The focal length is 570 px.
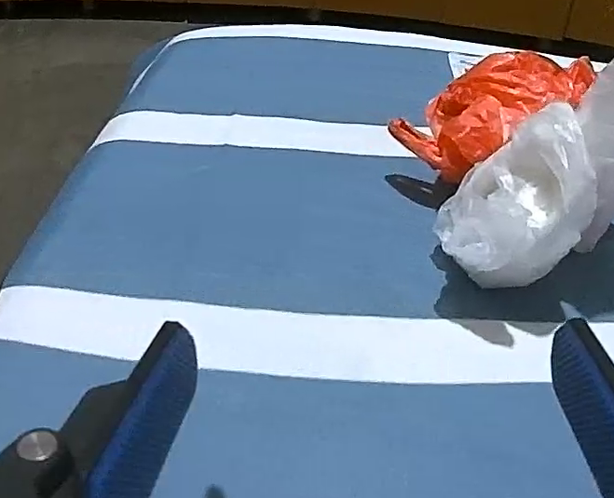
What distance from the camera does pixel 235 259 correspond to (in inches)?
8.95

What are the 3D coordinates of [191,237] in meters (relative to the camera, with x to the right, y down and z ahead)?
(-0.048, -0.004, 0.236)

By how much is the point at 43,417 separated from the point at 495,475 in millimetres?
145

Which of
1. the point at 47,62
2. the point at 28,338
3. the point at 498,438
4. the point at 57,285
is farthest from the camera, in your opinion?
the point at 47,62

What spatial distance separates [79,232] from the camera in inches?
9.25

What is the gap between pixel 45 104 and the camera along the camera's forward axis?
50.20 inches

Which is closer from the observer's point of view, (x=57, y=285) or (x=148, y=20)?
(x=57, y=285)

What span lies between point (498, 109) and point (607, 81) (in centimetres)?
6.6

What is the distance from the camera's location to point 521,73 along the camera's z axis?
24.4 cm

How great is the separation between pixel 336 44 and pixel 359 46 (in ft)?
0.052

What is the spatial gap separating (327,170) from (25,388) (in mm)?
168

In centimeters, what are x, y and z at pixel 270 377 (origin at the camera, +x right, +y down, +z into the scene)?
(-1.3, 4.3, 18.8)

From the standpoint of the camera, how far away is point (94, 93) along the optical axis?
4.316 ft

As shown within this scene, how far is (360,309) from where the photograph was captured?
0.689ft

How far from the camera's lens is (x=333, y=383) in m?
0.187

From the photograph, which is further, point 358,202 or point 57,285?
point 358,202

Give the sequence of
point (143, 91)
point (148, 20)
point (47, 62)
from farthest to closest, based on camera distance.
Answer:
point (148, 20), point (47, 62), point (143, 91)

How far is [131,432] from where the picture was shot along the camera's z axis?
8.4cm

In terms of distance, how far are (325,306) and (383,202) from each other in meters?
0.068

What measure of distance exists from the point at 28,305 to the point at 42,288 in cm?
1.0

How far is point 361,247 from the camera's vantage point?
0.771ft

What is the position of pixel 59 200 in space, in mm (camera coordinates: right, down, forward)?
(-117, -20, 251)
